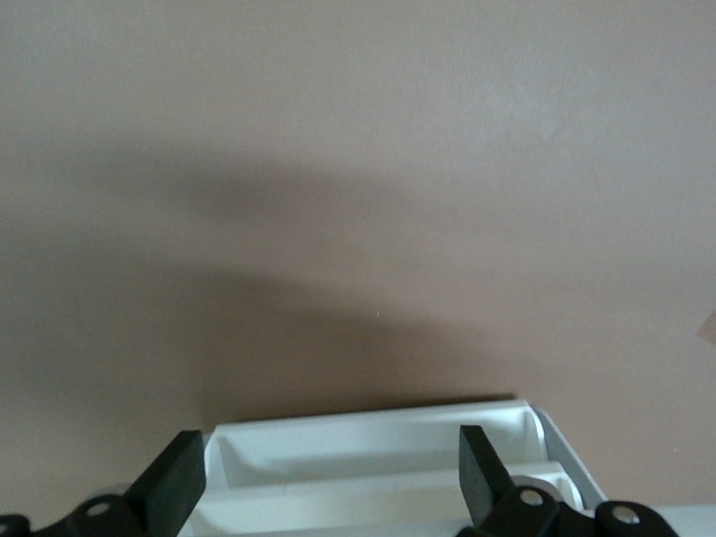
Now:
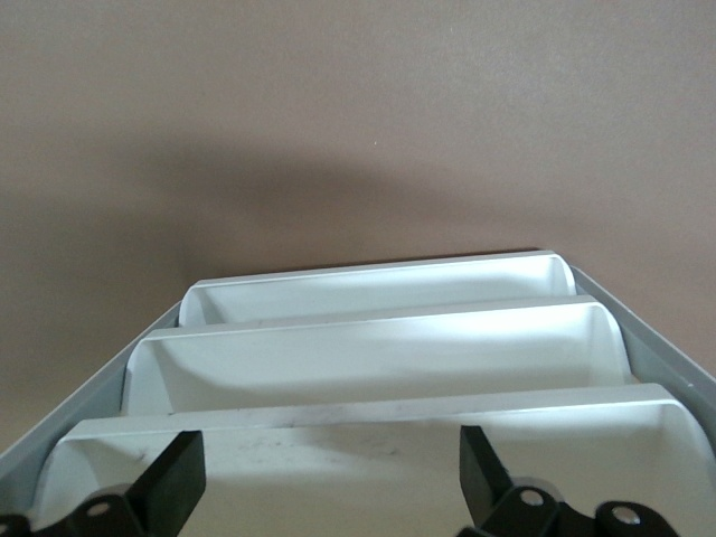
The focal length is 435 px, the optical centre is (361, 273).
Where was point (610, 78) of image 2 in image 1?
[568, 271]
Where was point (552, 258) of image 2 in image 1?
[525, 413]
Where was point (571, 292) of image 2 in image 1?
[541, 445]
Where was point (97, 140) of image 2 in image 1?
[133, 308]
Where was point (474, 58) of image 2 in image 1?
[461, 254]
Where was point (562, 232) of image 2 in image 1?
[532, 384]
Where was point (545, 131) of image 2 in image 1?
[518, 308]
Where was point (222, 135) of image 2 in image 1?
[245, 307]
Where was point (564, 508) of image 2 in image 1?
on the gripper
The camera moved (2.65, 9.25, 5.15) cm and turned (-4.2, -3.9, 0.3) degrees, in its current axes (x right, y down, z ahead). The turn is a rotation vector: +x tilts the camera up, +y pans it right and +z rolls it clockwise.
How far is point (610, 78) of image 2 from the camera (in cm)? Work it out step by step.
In image 1: (568, 271)
Lens distortion: small
With the camera's turn undone = (568, 271) rotated by (4.2, 3.9, -0.3) degrees = (606, 237)
Parallax in y = 237 − 78 = 159 px
Pixels from centre = 237 − 273 = -36 px
Depth = (focal length × move down − pixels from centre × move ahead) / parallax = (435 × 9.25 − (-36) × 5.15) / 159 = (4023.75 − (-185.4)) / 159 = 4209.15 / 159 = 26.5 cm
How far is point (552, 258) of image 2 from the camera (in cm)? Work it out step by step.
In image 1: (525, 413)
Lens distortion: small
With the camera's turn undone = (525, 413) rotated by (4.2, 3.9, -0.3) degrees = (557, 381)
Parallax in y = 381 − 258 = 123 px
Pixels from centre = 381 − 273 = 108 px
Depth = (focal length × move down − pixels from centre × move ahead) / parallax = (435 × 9.25 − 108 × 5.15) / 123 = (4023.75 − 556.2) / 123 = 3467.55 / 123 = 28.2 cm
